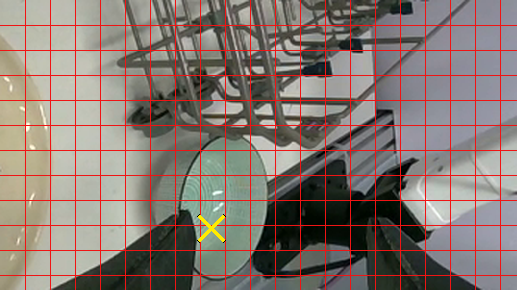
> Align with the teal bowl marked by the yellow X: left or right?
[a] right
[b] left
b
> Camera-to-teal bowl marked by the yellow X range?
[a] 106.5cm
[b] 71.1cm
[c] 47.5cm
c
